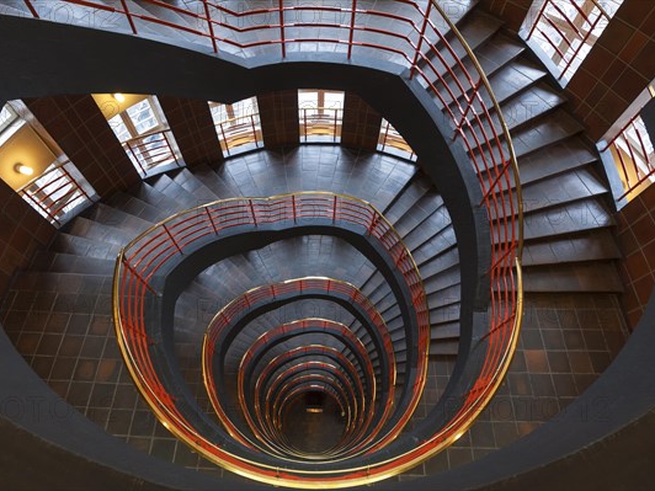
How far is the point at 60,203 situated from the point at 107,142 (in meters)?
1.49

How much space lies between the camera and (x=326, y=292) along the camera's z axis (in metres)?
9.09

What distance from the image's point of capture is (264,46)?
201 inches

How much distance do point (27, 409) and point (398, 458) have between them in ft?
8.99

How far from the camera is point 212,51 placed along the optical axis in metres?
4.35

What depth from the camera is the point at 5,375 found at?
2.12 meters

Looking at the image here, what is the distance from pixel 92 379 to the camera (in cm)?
499

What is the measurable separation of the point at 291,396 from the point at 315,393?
1630mm

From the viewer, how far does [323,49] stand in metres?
5.22

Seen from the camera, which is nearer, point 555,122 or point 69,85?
point 69,85

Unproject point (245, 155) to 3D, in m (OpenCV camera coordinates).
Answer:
(-2.00, -2.19, 10.12)

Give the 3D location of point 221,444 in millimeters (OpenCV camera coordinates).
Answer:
(-1105, 2065, 4303)

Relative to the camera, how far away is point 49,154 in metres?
7.15

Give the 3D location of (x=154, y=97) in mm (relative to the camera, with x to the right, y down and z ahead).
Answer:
(-3370, -2874, 8053)

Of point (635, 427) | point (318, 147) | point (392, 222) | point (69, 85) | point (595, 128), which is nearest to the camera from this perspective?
point (635, 427)

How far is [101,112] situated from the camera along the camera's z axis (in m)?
7.44

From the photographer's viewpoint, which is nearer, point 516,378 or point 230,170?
point 516,378

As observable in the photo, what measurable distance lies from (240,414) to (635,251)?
727cm

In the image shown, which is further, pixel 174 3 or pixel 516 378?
pixel 174 3

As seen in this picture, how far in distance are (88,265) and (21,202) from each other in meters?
1.84

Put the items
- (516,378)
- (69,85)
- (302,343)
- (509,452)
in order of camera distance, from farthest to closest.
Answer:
1. (302,343)
2. (516,378)
3. (69,85)
4. (509,452)

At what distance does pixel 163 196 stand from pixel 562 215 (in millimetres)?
7346

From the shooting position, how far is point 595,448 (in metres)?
1.65
